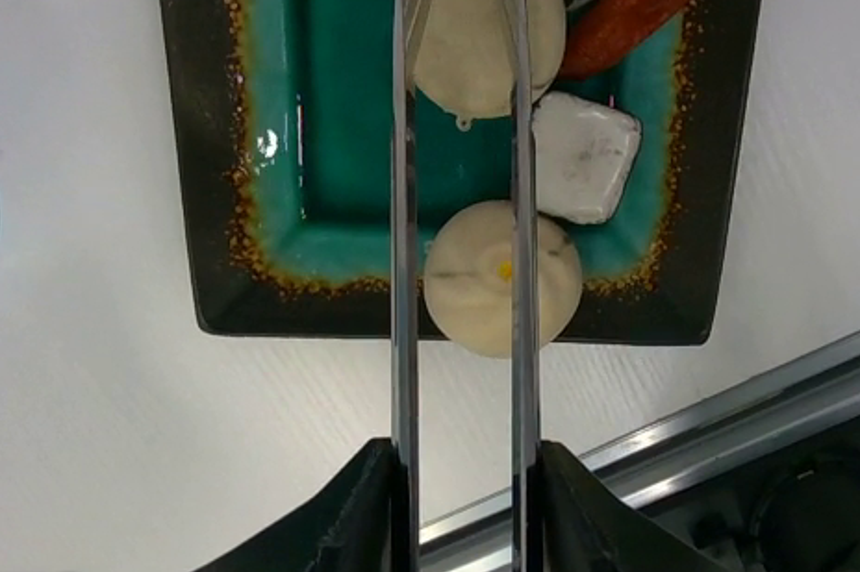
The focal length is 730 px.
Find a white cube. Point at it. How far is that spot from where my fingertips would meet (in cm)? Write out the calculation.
Where the fingertips would meet: pixel (465, 459), depth ~ 14.9 cm
White cube: pixel (588, 143), depth ~ 25.4 cm
Forward = object depth - fingertip depth = 25.4 - 14.9 = 10.5 cm
Right of the fingertips ~ 4.2 cm
Down from the fingertips ~ -9.7 cm
Total distance = sqrt(forward**2 + right**2 + down**2) = sqrt(10.5**2 + 4.2**2 + (-9.7)**2) = 14.9 cm
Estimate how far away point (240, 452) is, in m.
0.34
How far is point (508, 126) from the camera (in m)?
0.28
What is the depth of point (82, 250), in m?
0.31
